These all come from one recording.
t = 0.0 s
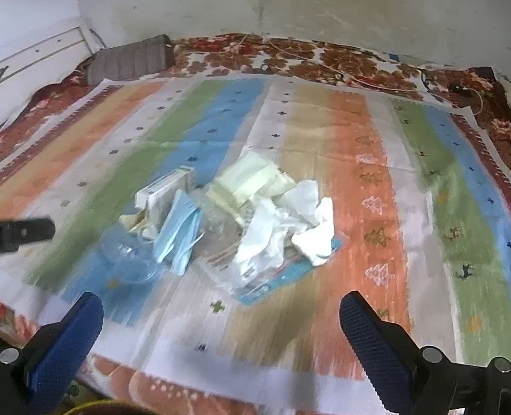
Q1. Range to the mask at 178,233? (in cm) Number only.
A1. 33.9

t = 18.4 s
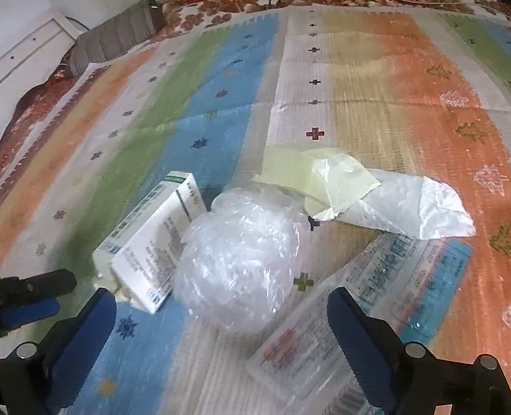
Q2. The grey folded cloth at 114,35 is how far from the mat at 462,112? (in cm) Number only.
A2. 101.6

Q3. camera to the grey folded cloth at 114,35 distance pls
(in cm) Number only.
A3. 80.2

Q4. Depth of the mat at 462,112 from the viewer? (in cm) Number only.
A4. 28.0

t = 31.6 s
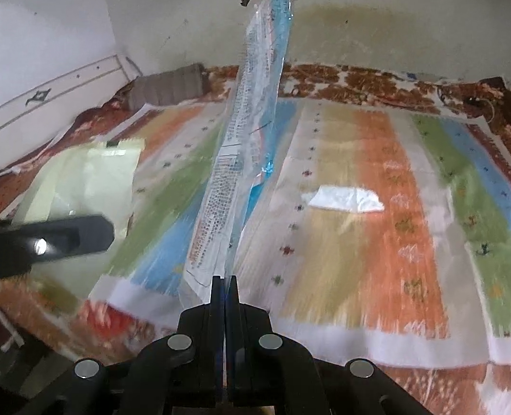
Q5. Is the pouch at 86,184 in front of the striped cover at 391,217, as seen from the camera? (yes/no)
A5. yes

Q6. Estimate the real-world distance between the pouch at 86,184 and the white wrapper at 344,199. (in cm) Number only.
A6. 43.3

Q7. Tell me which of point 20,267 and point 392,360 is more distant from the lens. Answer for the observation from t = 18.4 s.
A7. point 20,267

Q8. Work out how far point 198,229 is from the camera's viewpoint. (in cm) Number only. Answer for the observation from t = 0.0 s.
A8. 34.2

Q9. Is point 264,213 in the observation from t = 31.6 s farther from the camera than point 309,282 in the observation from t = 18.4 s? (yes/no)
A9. yes

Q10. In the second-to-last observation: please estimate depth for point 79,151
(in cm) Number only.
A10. 44.8

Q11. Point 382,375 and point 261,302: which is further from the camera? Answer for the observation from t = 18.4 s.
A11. point 261,302

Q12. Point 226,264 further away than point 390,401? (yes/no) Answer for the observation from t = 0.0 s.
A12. yes

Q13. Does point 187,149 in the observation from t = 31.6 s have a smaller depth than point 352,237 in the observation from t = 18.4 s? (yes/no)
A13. no

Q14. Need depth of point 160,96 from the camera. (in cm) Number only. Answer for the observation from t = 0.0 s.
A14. 81.2

